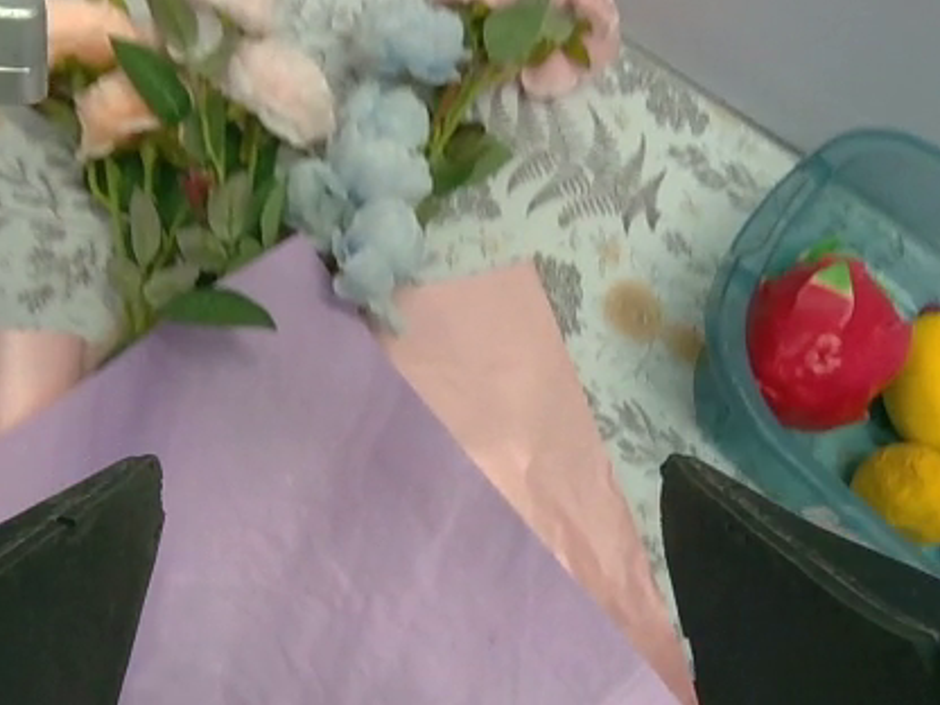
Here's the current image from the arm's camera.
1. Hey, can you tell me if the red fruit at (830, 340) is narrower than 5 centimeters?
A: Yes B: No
B
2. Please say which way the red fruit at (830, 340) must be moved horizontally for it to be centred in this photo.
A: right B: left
B
